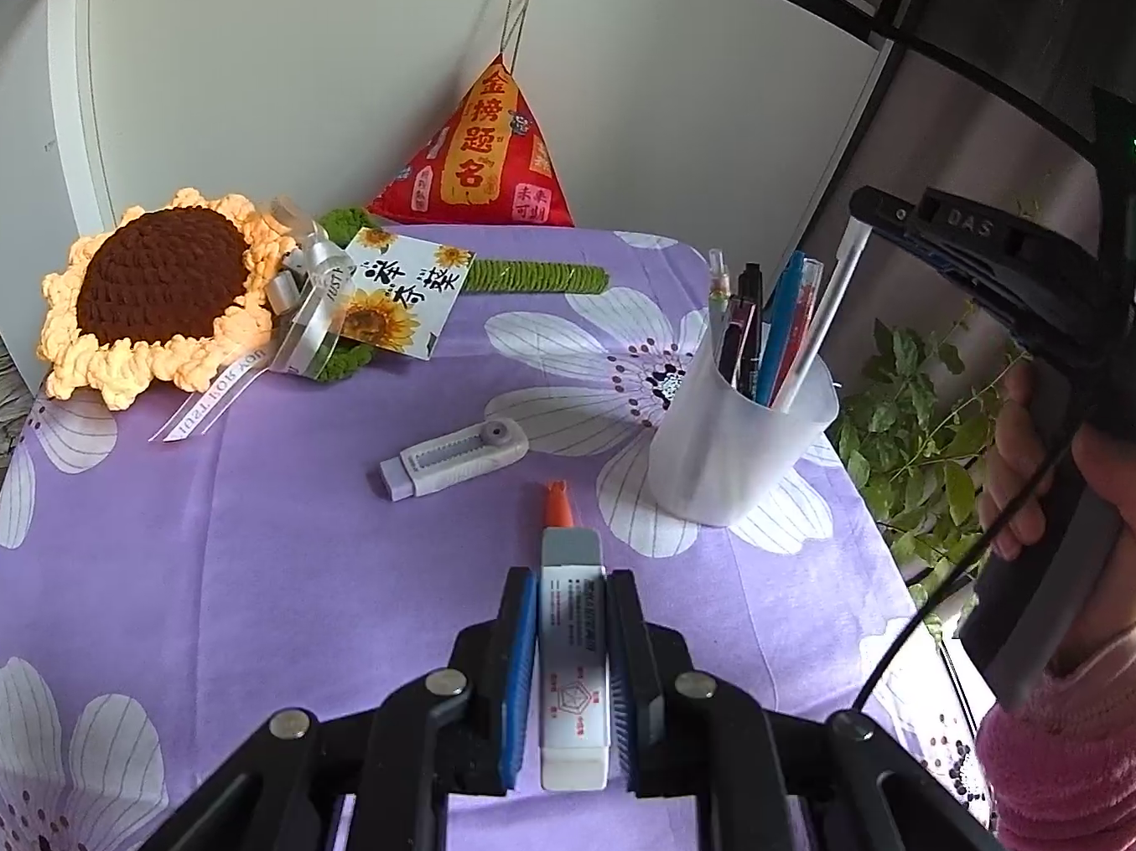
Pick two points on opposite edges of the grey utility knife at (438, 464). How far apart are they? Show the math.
Physical span ~ 7.8 cm
Opposite edges: (386, 485), (523, 430)
Apparent span = sqrt((523 - 386)**2 + (485 - 430)**2) = 148 px
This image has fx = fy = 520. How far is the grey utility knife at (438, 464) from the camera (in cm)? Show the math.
Depth = focal length * physical span / apparent span = 520 * 7.8 / 148 = 27.4 cm
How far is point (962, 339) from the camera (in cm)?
54.8
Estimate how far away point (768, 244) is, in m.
0.785
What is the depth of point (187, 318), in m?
0.229
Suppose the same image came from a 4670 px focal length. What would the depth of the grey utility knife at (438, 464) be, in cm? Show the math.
Depth = focal length * physical span / apparent span = 4670 * 7.8 / 148 = 246.1 cm
